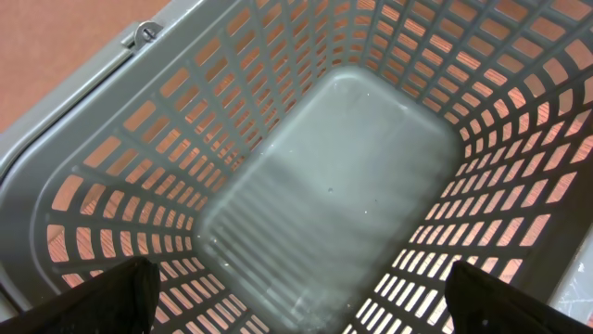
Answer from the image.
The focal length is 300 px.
Operator check: the grey basket near column 247, row 148 left or right of TCP?
Answer: Left.
how much further does the gripper need to advance to be level with the grey basket near column 247, row 148
Answer: 254 millimetres.
